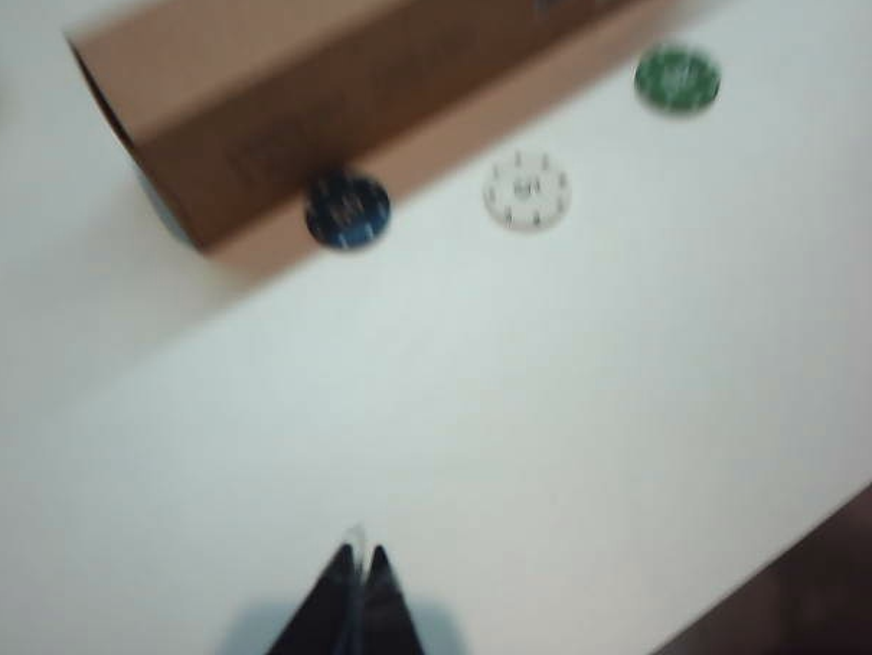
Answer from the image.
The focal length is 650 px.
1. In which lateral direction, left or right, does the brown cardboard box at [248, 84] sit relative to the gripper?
left
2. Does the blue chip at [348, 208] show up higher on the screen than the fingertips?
yes
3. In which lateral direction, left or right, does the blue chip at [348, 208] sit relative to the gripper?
left
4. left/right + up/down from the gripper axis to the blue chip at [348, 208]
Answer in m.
left by 0.026 meters; down by 0.021 meters
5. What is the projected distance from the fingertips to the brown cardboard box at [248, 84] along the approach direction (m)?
0.181 meters
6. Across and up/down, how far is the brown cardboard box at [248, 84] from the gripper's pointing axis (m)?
left by 0.055 meters; up by 0.036 meters
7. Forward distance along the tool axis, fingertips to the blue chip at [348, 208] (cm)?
21.1 centimeters
